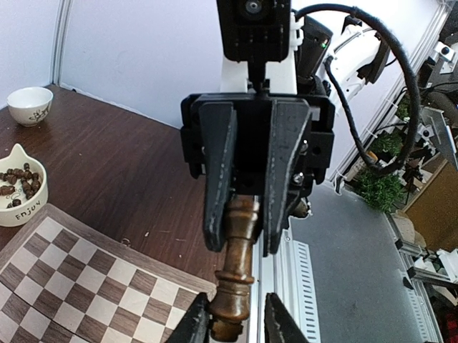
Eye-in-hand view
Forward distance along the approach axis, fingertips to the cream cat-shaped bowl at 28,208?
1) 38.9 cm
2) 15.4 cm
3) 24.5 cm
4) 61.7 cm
2
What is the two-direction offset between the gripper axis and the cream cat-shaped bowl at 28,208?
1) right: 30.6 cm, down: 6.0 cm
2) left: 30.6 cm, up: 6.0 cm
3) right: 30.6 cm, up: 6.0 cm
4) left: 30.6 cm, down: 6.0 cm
4
